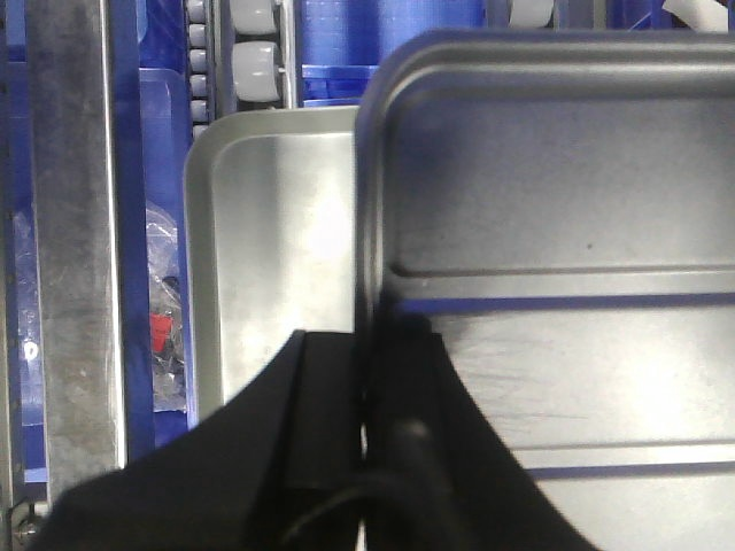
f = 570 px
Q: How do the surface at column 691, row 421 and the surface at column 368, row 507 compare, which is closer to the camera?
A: Should be the surface at column 368, row 507.
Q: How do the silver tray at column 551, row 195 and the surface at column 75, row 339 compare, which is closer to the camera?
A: Should be the silver tray at column 551, row 195.
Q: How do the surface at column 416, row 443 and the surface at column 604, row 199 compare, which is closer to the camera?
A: Should be the surface at column 416, row 443.
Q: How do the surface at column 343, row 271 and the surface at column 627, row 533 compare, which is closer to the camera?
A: Should be the surface at column 627, row 533.
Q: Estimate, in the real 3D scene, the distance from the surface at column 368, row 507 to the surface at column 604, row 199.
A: Looks like 7.9 cm.
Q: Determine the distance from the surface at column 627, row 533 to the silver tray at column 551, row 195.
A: Estimated: 8.8 cm.
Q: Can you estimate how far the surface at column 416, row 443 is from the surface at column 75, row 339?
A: About 22.0 cm.
